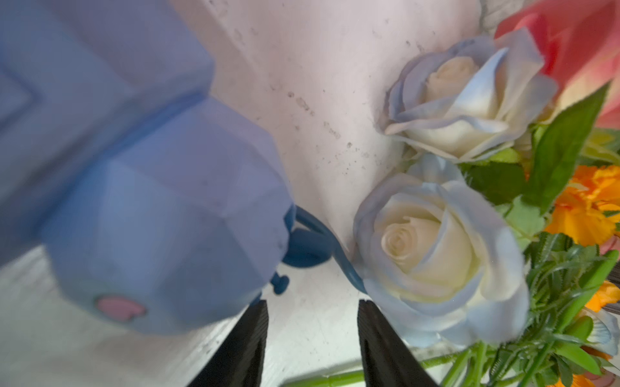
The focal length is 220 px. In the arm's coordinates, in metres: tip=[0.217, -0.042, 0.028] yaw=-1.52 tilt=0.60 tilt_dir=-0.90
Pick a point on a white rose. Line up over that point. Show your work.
White rose: at (442, 262)
Where the gripper would land: (292, 289)
Offset right in the picture ≈ 0.048 m
Offset up in the picture ≈ 0.022 m
Picture right, in the arm's axes = (cos(yaw), sin(yaw)) = (cos(-1.52), sin(-1.52)) = (0.051, -0.999)
Picture up, in the arm's axes = (-sin(yaw), cos(yaw)) = (0.999, 0.051)
Move = offset right × picture right + offset up × picture up = 0.048 × (0.051, -0.999) + 0.022 × (0.999, 0.051) = (0.024, -0.047) m
New position = tip + move = (0.217, -0.042) + (0.024, -0.047) = (0.241, -0.089) m
Length of the move = √(0.024² + (-0.047)²) = 0.053 m
Lined up before the move (within 0.02 m)? 0.053 ≥ 0.02, so no
